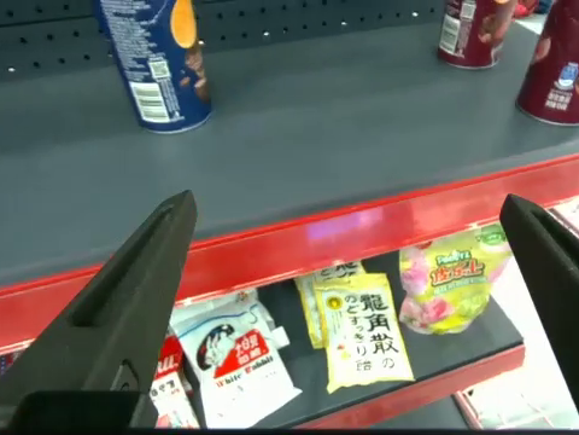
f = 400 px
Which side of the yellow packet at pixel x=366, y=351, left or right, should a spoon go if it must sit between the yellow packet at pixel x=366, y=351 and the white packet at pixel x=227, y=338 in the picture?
left

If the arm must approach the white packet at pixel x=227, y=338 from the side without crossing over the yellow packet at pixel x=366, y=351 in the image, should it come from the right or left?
left

